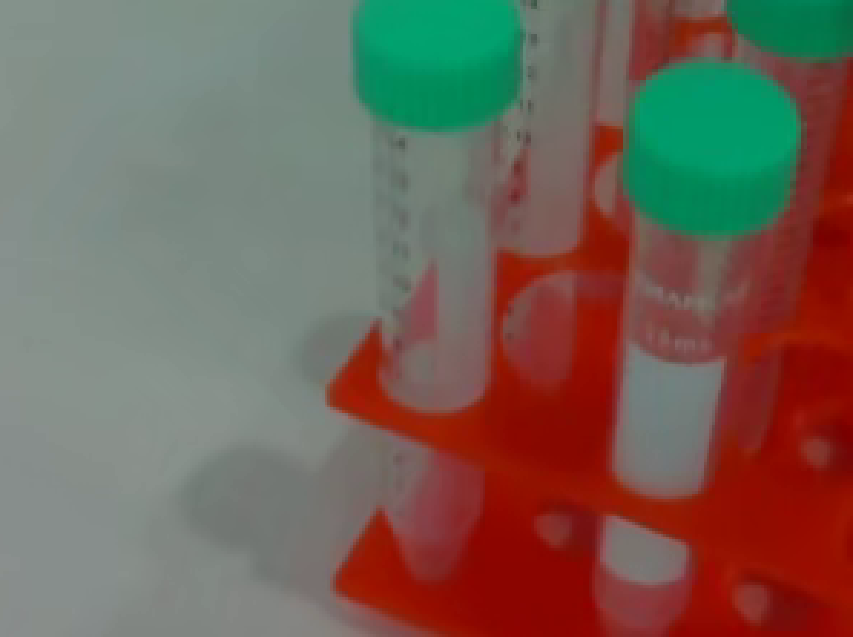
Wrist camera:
What's the grasp width for the green cap at pixel (x=710, y=136)? In centimeters, please. 2.0 cm
Checking: how far is the green cap at pixel (x=710, y=136) from my camera right now? In centimeters, please. 20.4 cm
